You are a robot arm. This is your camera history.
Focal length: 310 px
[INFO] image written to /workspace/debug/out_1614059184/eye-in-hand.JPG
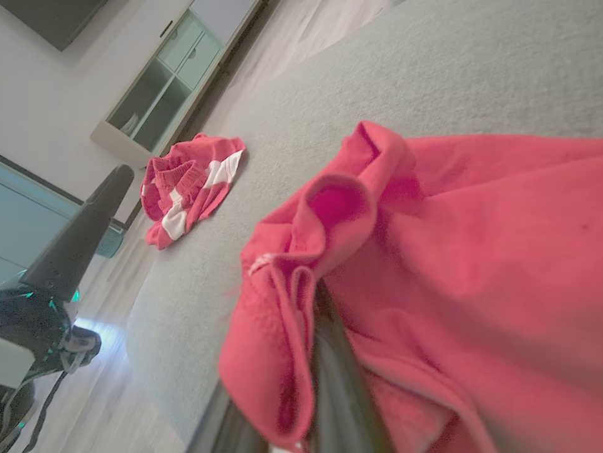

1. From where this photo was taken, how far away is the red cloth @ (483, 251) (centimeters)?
10.0 centimetres
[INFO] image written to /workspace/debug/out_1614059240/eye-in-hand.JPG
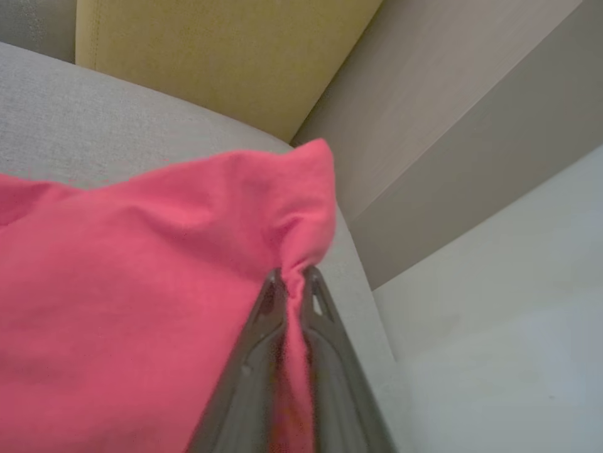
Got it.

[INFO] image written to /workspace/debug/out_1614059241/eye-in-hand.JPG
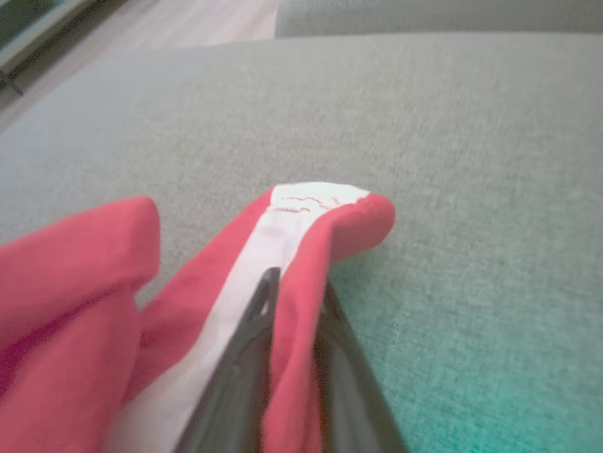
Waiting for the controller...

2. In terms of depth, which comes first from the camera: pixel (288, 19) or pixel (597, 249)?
pixel (597, 249)
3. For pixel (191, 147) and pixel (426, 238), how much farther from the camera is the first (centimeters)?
8.5 centimetres
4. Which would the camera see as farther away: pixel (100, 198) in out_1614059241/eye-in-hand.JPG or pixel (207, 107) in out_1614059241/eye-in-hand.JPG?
pixel (207, 107) in out_1614059241/eye-in-hand.JPG
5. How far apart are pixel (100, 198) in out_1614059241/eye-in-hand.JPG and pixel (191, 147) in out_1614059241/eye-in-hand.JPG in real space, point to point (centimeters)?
6.9 centimetres
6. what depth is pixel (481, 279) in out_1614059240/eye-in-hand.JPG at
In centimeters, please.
51.3 centimetres
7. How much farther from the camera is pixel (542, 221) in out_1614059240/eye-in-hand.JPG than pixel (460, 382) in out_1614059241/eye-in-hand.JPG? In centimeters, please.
37.1 centimetres
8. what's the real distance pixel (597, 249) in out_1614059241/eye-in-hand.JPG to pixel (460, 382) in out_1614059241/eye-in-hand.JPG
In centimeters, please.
6.3 centimetres
